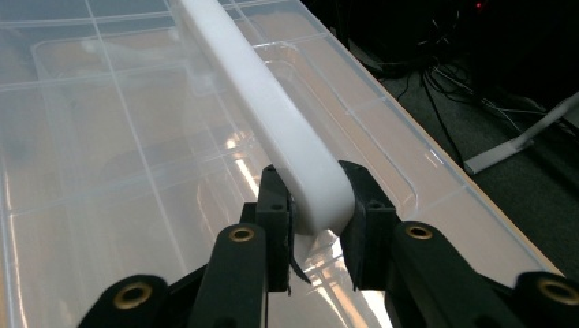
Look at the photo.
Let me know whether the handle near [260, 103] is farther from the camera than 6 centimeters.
yes
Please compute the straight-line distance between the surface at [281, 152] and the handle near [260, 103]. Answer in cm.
2.4 centimeters
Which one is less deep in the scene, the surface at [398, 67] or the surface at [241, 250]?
the surface at [241, 250]
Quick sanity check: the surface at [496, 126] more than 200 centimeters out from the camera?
no
